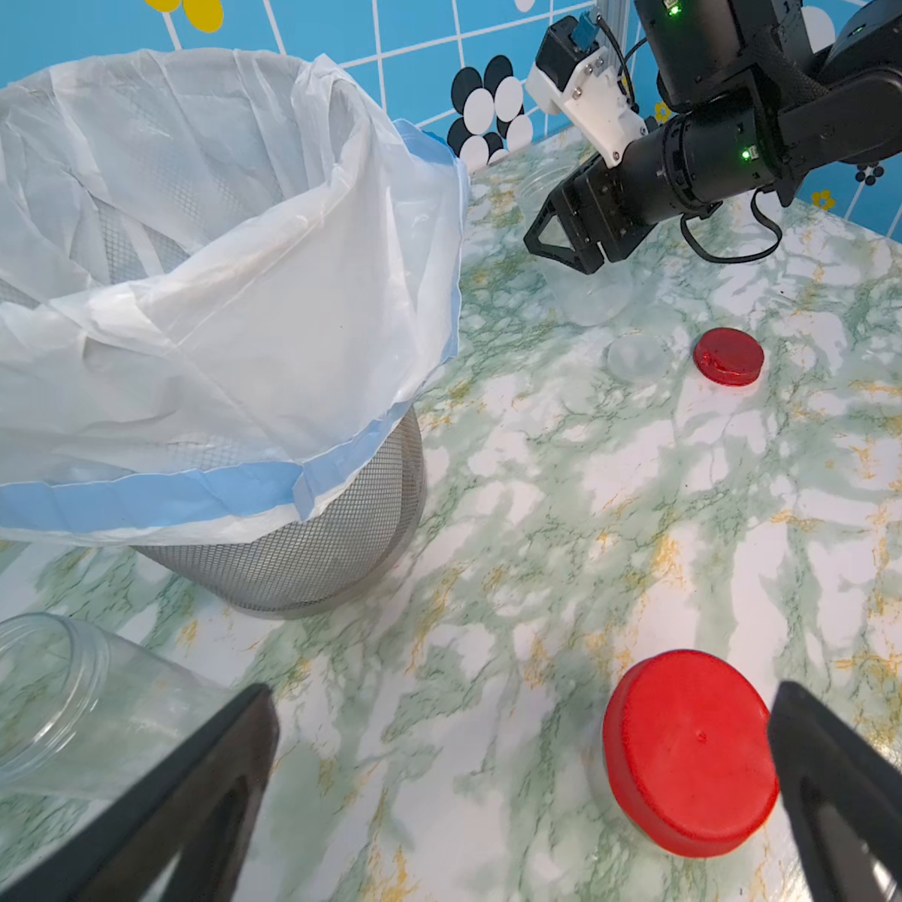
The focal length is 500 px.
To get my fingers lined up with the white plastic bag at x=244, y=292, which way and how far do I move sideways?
9.1 centimetres left to line up with the white plastic bag at x=244, y=292.

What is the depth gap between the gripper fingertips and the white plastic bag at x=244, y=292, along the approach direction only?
10.9 centimetres.

